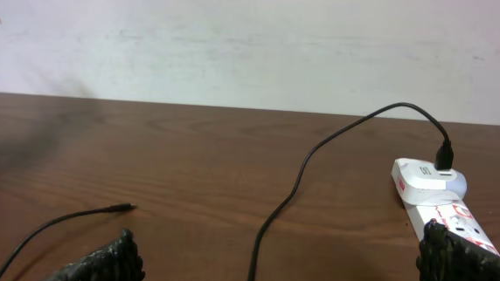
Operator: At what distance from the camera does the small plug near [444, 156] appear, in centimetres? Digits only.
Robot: 32.8
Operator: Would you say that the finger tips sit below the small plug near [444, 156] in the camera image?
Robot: yes
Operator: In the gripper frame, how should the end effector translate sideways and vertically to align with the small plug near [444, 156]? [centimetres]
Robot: 19.8 right, then 6.6 down
